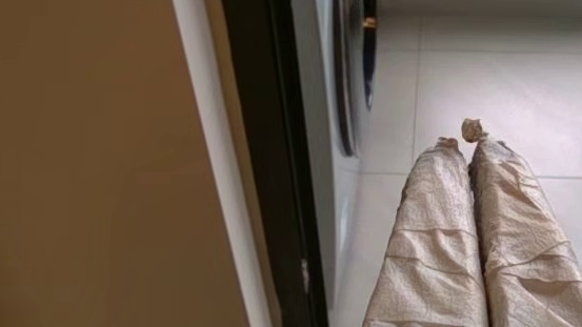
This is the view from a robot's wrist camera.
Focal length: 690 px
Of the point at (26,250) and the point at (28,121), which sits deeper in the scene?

the point at (26,250)

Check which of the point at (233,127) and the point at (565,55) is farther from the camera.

the point at (565,55)

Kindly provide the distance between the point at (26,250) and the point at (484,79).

1.460 m

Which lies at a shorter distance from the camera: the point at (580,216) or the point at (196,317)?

the point at (196,317)

